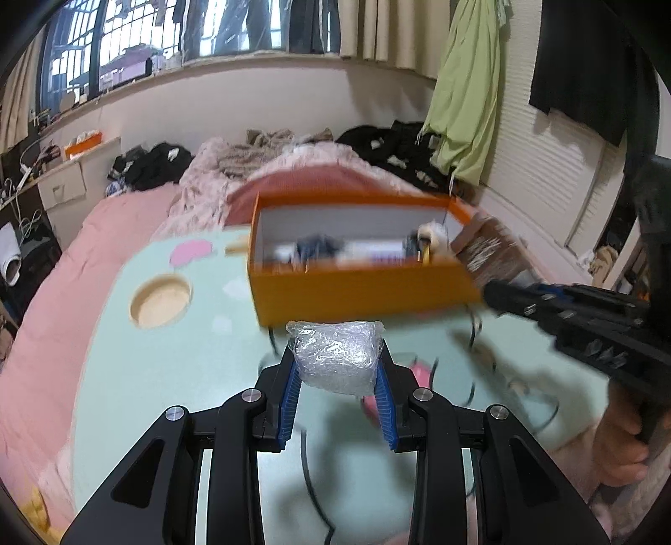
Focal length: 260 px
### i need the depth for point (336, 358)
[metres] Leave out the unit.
0.12

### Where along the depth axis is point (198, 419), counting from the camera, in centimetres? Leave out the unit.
7

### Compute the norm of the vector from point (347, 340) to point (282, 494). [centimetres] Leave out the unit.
12

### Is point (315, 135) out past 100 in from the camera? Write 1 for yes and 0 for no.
0

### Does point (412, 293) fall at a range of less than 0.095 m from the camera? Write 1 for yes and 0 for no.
0

